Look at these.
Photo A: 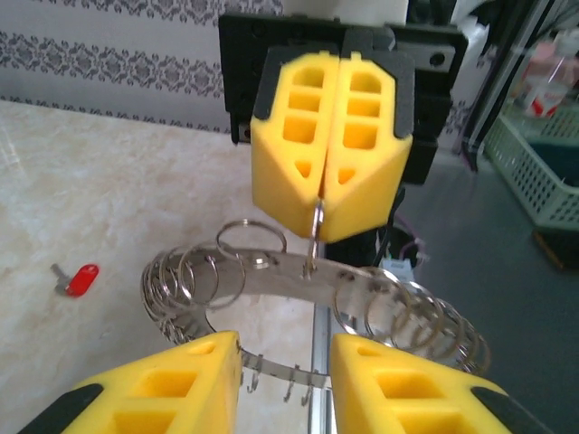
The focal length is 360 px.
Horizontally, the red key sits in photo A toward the left.
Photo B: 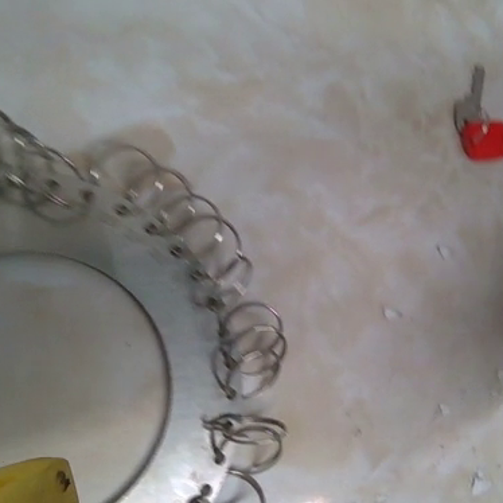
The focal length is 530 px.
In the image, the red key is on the right.
